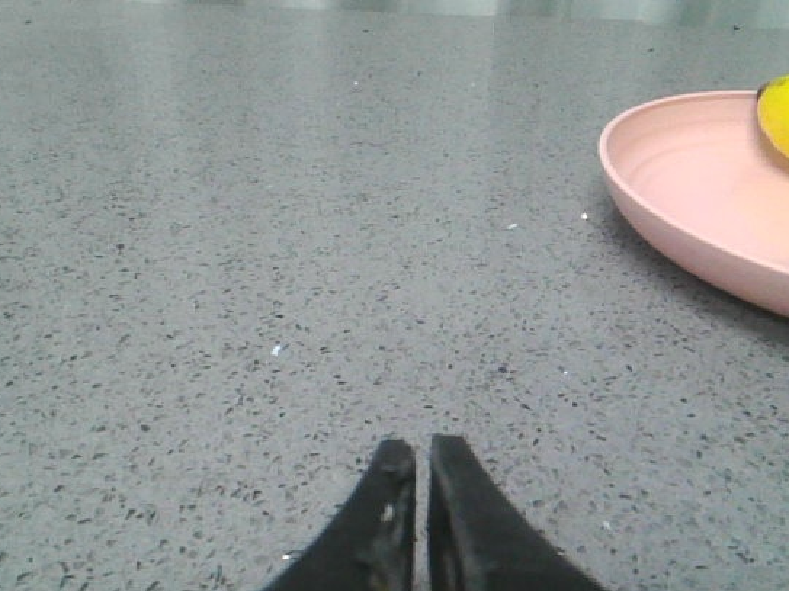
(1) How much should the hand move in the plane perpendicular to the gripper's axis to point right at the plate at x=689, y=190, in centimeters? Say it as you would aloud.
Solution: twelve centimetres right / one centimetre up
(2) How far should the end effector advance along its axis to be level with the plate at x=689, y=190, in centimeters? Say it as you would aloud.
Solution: twenty-two centimetres
